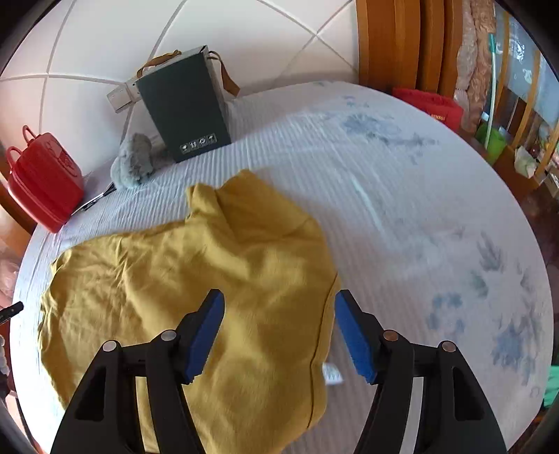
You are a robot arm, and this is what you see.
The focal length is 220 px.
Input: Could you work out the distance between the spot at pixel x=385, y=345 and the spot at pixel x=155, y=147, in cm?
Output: roughly 44.4 centimetres
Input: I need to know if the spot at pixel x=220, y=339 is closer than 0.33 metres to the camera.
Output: yep
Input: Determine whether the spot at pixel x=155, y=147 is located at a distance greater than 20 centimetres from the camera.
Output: yep
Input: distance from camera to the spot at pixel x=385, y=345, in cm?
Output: I'd say 6.7 centimetres.
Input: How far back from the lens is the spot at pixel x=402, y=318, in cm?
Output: Close to 16.8 centimetres.
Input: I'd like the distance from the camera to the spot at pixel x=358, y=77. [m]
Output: 0.622 metres from the camera.
